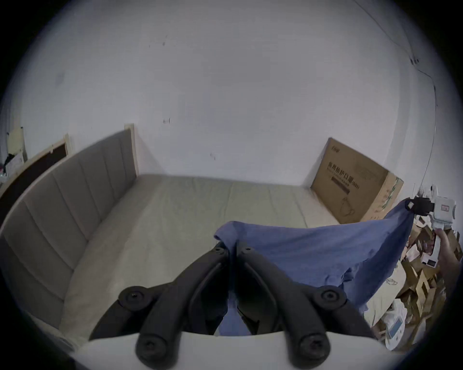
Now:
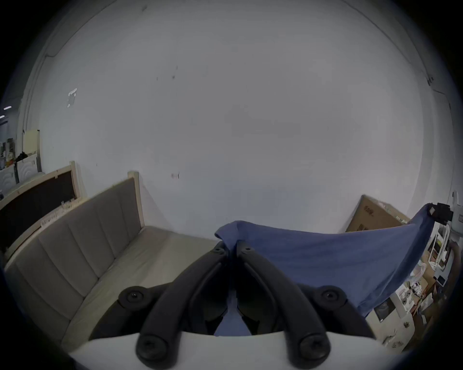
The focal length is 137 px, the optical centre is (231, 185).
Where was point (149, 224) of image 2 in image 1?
[143, 172]
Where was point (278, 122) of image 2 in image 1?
[249, 76]
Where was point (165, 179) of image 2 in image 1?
[157, 127]
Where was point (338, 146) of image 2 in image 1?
[302, 95]
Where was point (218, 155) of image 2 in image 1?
[202, 101]
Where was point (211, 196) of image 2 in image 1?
[197, 135]
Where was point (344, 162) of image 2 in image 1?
[308, 109]
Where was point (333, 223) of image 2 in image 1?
[303, 164]
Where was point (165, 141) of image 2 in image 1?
[158, 95]
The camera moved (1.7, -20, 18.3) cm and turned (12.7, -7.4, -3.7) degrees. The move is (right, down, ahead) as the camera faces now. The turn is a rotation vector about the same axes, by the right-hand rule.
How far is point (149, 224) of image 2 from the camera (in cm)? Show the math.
Match in image 1: (143, 172)
Lens distortion: too large to triangulate
Depth by eye: about 83.7 cm
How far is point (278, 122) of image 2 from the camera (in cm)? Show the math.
Match in image 1: (249, 76)
Lens distortion: too large to triangulate
Depth by eye: about 60.4 cm
